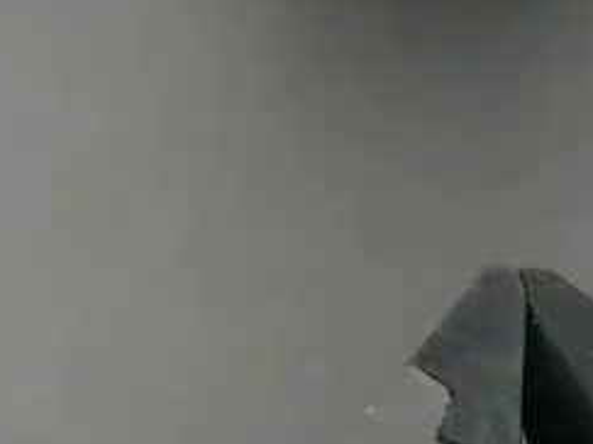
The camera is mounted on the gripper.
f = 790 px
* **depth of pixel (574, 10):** 18.7 centimeters
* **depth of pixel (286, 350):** 19.1 centimeters
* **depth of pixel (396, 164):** 19.4 centimeters
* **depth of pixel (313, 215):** 19.9 centimeters
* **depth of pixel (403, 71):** 20.1 centimeters
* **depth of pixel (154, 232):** 21.6 centimeters
